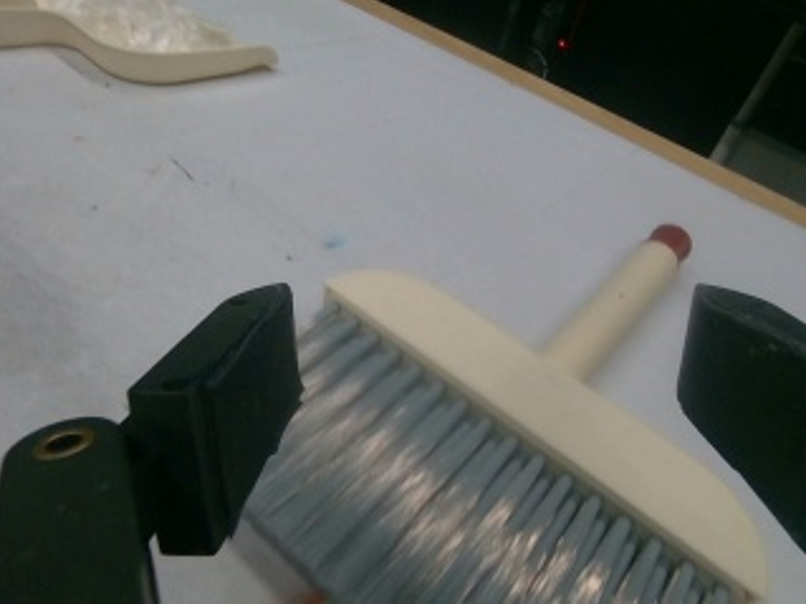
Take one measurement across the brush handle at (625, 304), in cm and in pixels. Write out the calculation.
Real size ≈ 2.2 cm
Opposite edges: (602, 283), (639, 317)
Apparent size = √((639 - 602)² + (317 - 283)²) = 50 px
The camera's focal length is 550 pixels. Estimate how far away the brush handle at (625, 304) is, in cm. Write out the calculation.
Distance from the camera = focal length × real size / apparent size = 550 × 2.2 / 50 = 24.2 cm
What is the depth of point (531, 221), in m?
0.298
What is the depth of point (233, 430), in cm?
7.4
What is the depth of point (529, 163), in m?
0.349
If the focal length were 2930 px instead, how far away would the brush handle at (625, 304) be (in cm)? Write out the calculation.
Distance from the camera = focal length × real size / apparent size = 2930 × 2.2 / 50 = 128.9 cm
